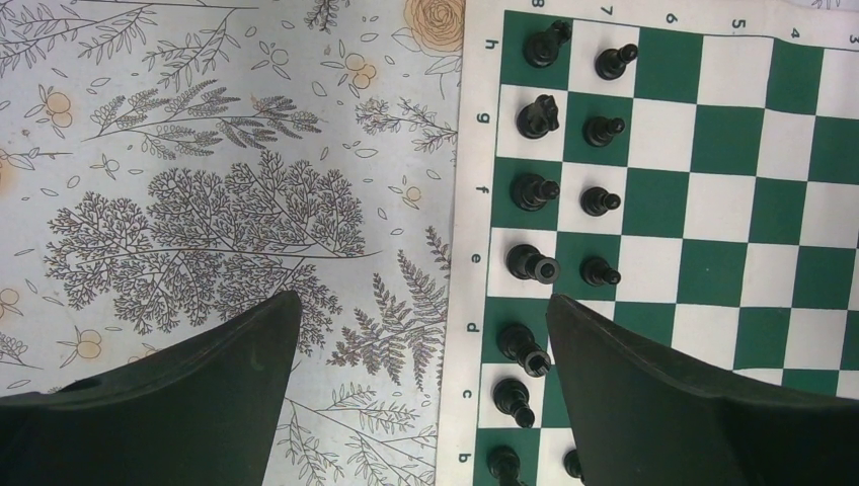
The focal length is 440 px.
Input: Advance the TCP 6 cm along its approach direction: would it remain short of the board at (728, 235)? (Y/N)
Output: Y
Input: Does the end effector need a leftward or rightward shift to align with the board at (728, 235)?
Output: right
